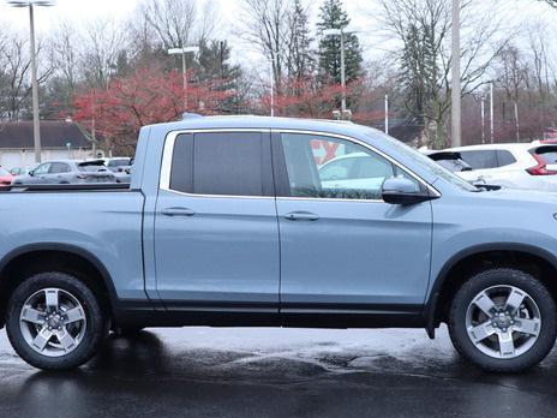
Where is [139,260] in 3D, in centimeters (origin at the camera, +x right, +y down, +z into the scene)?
(-101, 37, 674)

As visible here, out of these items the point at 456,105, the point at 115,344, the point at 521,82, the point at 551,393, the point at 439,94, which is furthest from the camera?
the point at 521,82

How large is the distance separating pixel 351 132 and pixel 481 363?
1.92 meters

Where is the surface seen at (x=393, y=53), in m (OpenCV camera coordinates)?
(4.84, -6.57, 39.33)

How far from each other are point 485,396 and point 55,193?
3450 mm

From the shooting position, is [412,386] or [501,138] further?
[501,138]

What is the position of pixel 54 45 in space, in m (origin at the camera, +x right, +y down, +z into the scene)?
(-17.38, -12.72, 72.03)

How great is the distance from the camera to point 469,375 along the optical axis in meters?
6.74

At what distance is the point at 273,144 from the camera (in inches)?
269

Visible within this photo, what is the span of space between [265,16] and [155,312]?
2176 inches

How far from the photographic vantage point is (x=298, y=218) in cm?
659

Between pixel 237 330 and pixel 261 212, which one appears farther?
pixel 237 330

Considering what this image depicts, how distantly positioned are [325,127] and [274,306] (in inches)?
53.9

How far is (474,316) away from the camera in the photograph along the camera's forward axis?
6702 millimetres

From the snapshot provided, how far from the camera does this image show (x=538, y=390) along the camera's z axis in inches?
247

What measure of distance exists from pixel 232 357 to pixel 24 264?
182 centimetres

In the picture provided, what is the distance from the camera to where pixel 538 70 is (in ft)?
257

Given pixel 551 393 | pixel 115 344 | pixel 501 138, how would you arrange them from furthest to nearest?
pixel 501 138 → pixel 115 344 → pixel 551 393

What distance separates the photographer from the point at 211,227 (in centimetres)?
667

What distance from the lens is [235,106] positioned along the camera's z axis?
5482cm

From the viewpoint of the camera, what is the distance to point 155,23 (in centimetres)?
7326

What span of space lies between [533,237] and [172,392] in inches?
108

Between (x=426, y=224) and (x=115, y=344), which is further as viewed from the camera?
(x=115, y=344)
